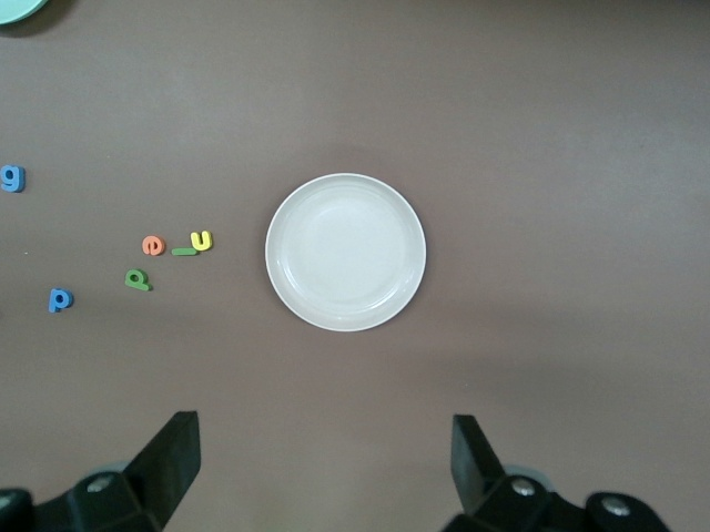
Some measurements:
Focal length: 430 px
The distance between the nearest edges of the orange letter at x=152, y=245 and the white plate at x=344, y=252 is 5.3 inches.
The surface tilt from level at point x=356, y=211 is 2°.
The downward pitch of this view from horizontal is 80°.
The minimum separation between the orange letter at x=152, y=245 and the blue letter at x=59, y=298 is 4.7 inches.
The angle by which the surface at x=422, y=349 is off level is 0°.
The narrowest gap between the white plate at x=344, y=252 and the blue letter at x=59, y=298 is 10.7 inches.
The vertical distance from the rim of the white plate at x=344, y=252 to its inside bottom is 0.8 inches.
